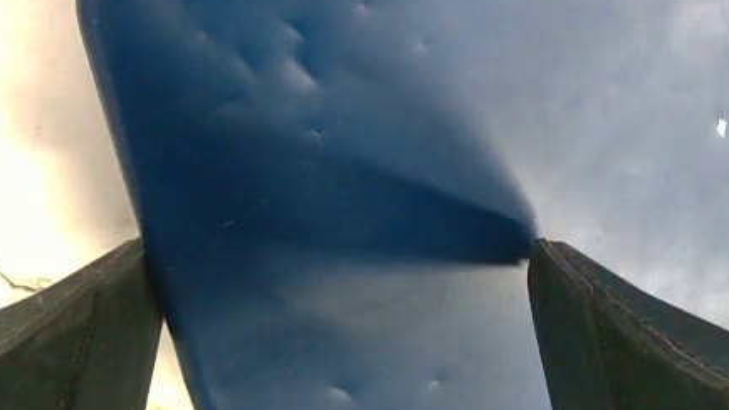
Input: How far do I need to slide sideways to line up with the blue lid @ (x=513, y=47) in millimeters?
Output: right 33 millimeters
Input: Along the tool's pointing axis, how far past the tip is the blue lid @ (x=513, y=47) in millimeters?
Output: 24 millimeters
